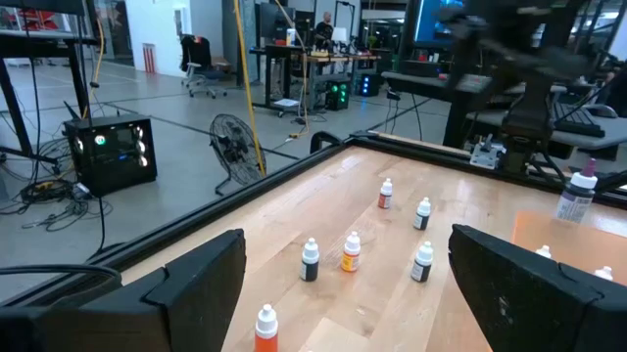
> If an outpainting tool extended the scene outward past the tiny white-capped bottle near (x=310, y=250), away from the tiny white-topped bottle near (x=423, y=211), which border would grow, left or right?
Left.
> Does the tiny white-topped bottle near (x=423, y=211) come before or after the image centre in a right-to-left scan?
Before.
> Could a small rightward step, from the camera's view, help line the gripper up with the orange bottle near (x=266, y=327)?
No.
